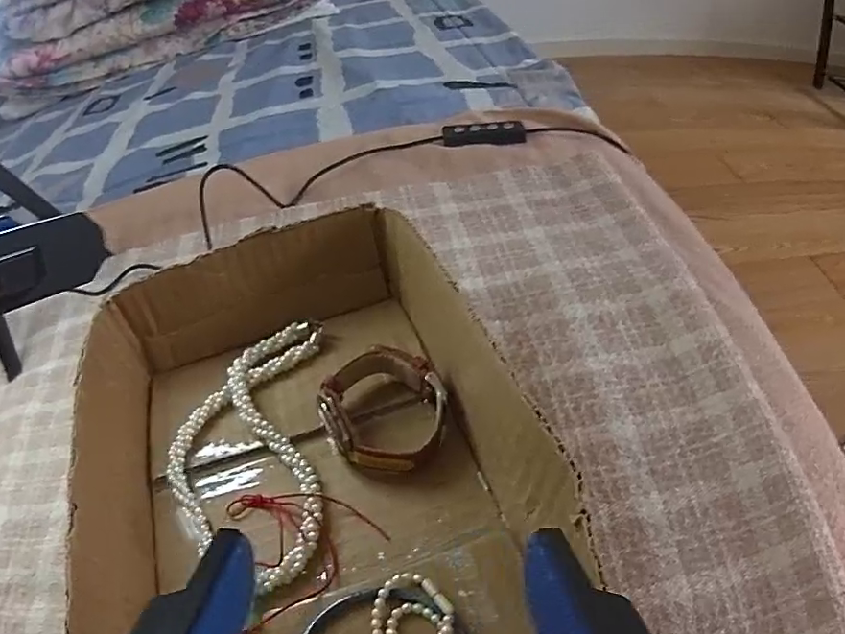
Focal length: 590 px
depth to the wristwatch	274 millimeters.
the wristwatch width estimate	57 millimeters.
sensor-to-cardboard box near x=361, y=271 distance	327 millimeters.
